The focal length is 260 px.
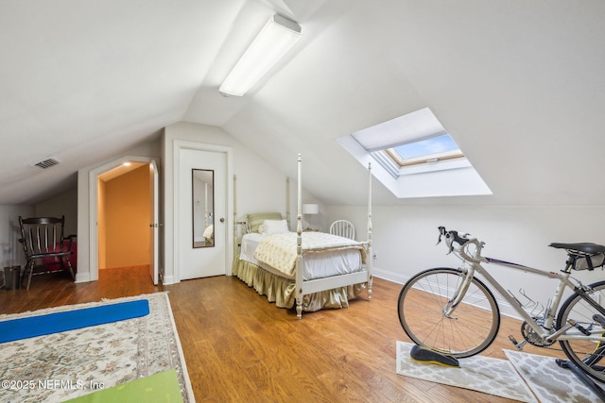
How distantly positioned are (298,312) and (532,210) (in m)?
2.58

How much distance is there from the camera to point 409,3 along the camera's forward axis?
1605 millimetres

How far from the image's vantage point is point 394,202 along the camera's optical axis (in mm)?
3883

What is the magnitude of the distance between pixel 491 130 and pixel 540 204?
3.45 feet

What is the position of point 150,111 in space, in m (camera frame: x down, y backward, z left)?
(-1.01, -2.94, 1.70)

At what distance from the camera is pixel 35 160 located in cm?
266

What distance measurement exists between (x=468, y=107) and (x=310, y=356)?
7.64 feet

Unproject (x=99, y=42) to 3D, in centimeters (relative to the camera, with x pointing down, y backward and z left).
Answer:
(-87, -143, 111)

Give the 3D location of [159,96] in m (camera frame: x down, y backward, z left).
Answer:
(-1.05, -2.63, 1.44)

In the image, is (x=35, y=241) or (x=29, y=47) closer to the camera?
(x=29, y=47)

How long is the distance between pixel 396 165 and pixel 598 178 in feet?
6.40

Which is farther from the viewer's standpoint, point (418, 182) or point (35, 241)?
point (35, 241)

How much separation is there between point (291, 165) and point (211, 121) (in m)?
1.47

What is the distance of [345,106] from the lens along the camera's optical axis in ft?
8.90

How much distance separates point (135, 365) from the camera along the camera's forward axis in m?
1.89

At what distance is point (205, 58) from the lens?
2.23 metres

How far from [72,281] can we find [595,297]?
6.36 metres

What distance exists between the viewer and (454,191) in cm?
313

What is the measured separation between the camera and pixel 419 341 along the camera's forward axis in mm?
2100

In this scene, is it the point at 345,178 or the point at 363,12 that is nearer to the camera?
the point at 363,12

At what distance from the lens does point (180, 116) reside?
147 inches

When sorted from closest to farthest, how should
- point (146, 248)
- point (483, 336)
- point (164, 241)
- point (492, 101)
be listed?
point (492, 101) → point (483, 336) → point (164, 241) → point (146, 248)

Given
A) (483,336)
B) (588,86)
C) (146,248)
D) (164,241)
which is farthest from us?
(146,248)
